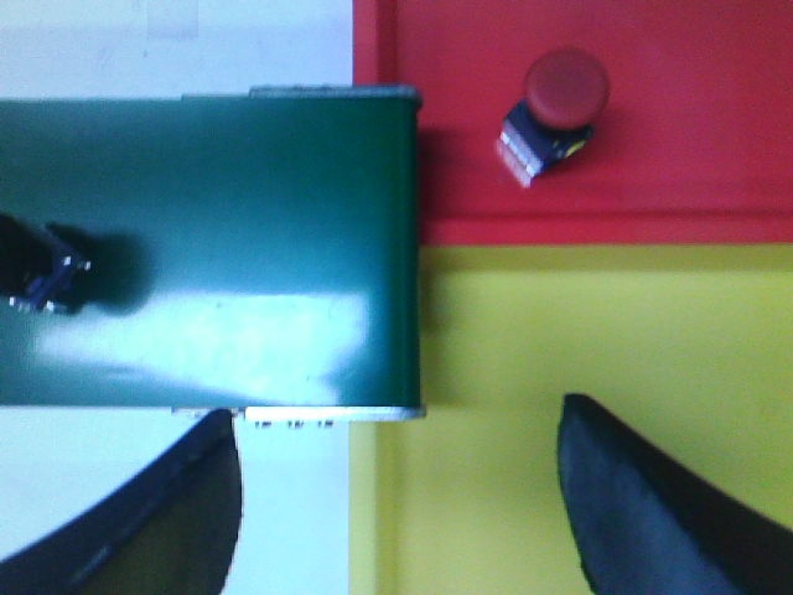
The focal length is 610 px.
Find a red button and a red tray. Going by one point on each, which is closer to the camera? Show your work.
Red button: at (568, 79), depth: about 27.4 cm
Red tray: at (684, 161), depth: about 34.5 cm
Compare the depths: 27.4 < 34.5
Closer to the camera: red button
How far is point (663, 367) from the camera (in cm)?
33.7
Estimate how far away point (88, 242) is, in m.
0.28
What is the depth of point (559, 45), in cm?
35.6
